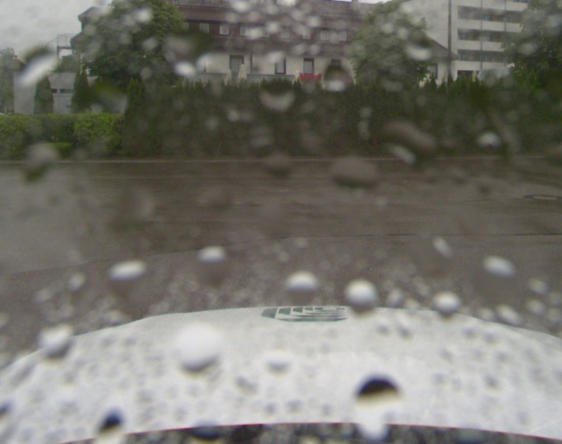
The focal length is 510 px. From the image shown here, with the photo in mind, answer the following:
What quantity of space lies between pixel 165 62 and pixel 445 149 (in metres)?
12.9

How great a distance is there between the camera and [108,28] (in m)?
22.6

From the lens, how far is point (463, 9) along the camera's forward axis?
212ft

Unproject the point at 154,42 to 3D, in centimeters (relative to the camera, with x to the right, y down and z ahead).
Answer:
(-587, -808, 2234)

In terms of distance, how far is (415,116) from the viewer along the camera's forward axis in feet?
63.1

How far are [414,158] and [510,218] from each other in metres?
10.9

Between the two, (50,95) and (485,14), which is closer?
(50,95)

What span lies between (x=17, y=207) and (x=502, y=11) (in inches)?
2891

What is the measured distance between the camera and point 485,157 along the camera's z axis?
18277 millimetres

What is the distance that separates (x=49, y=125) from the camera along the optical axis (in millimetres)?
25141

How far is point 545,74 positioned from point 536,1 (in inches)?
141

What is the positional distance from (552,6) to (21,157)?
24819 mm

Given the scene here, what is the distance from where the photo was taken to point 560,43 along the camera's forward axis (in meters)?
24.2

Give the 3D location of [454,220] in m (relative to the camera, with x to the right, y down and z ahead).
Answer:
(2.59, -0.04, 7.71)

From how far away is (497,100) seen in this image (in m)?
19.2

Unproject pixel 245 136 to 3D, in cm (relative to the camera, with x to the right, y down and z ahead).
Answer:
(-138, -328, 1949)

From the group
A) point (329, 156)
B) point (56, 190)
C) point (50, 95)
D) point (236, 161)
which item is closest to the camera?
point (56, 190)

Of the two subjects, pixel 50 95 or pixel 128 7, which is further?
pixel 50 95

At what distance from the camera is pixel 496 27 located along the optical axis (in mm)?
65366

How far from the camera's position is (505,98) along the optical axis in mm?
19172

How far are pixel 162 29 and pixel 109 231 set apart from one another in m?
18.0

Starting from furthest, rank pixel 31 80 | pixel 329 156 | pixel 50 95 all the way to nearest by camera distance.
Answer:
pixel 31 80
pixel 50 95
pixel 329 156
